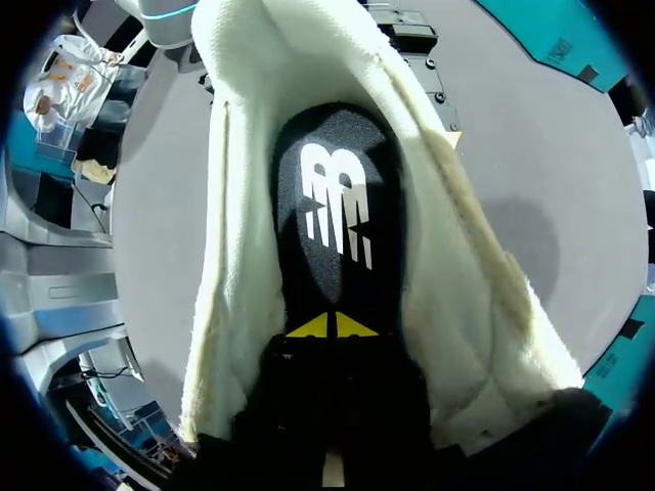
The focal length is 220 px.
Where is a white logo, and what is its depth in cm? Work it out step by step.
Pixel: (319, 186)
Edge pixels: (331, 156), (340, 252)
Size in pixels = sqrt((340 - 331)^2 + (252 - 156)^2) = 96 px
True size ≈ 4.4 cm
Distance from the camera = focal length * true size / size in pixels = 220 * 4.4 / 96 = 10.1 cm
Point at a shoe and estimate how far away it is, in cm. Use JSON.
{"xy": [323, 256], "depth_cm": 9.8}
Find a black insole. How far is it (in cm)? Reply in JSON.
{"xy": [338, 194], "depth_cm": 9.5}
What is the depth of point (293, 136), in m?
0.095
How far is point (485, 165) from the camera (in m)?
0.120
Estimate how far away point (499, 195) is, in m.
0.117
